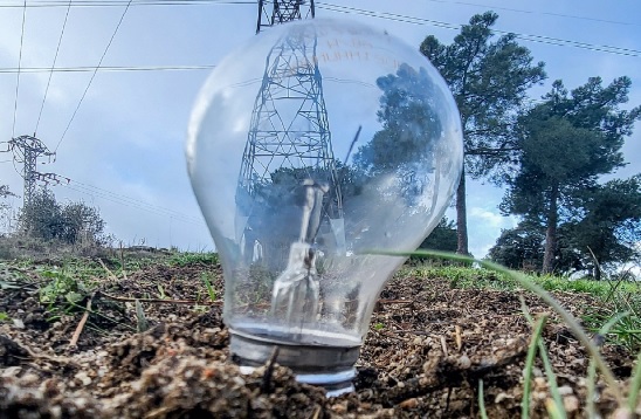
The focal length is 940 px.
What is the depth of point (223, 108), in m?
0.219
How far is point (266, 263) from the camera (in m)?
0.224
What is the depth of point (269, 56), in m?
0.226
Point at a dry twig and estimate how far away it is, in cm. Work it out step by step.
Pixel: (160, 301)
Opposite edges: (101, 295), (221, 303)
Apparent span = √((221 - 101)² + (303 - 295)²) = 120 px
Actual span ≈ 4.1 cm
Distance from the camera = focal length · actual span / apparent span = 940 · 4.1 / 120 = 32.1 cm
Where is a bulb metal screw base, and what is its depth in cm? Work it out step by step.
Pixel: (300, 361)
Opposite edges: (229, 345), (355, 373)
Apparent span = √((355 - 229)² + (373 - 345)²) = 129 px
Actual span ≈ 2.7 cm
Distance from the camera = focal length · actual span / apparent span = 940 · 2.7 / 129 = 19.7 cm
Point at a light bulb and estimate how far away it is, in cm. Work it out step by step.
Pixel: (319, 184)
Opposite edges: (288, 363), (347, 22)
Apparent span = √((347 - 288)² + (363 - 22)²) = 346 px
Actual span ≈ 8.2 cm
Distance from the camera = focal length · actual span / apparent span = 940 · 8.2 / 346 = 22.3 cm
